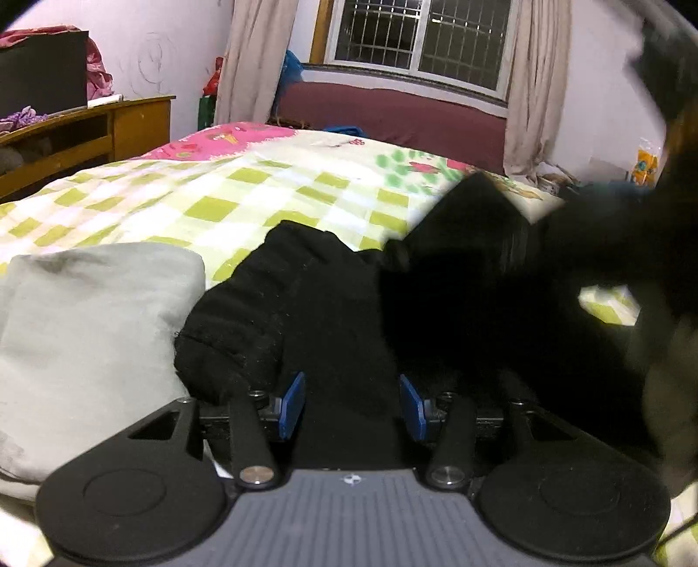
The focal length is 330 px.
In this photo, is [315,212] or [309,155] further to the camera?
[309,155]

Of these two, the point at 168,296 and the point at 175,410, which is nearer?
the point at 175,410

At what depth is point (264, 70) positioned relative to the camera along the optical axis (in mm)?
1668

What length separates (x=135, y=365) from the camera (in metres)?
0.147

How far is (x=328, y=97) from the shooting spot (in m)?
1.794

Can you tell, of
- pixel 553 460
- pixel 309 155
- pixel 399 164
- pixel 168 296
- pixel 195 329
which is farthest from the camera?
pixel 399 164

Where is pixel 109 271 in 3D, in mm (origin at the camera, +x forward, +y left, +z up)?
(203, 184, 21)

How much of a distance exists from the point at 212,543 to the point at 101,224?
0.434 metres

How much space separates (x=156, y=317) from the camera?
180 millimetres

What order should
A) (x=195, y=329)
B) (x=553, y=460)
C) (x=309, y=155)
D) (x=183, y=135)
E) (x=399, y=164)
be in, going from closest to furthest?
(x=553, y=460) → (x=195, y=329) → (x=309, y=155) → (x=399, y=164) → (x=183, y=135)

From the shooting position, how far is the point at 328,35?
1.731m

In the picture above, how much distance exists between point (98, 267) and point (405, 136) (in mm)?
1956

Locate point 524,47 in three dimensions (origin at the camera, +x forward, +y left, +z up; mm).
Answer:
(1334, -1094, 1556)

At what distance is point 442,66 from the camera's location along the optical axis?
1.752 meters

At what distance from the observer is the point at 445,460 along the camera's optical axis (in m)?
0.063

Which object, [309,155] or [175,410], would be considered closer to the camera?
[175,410]

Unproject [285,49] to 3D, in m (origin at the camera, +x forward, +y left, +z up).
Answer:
(1.636, 0.404, 1.627)

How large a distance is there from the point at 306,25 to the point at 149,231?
220.7 cm

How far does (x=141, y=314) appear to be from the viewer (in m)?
0.180

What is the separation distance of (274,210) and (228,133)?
715mm

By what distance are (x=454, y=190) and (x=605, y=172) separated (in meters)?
2.350

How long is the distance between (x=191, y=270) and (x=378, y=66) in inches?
87.40

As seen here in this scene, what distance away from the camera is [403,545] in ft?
0.137
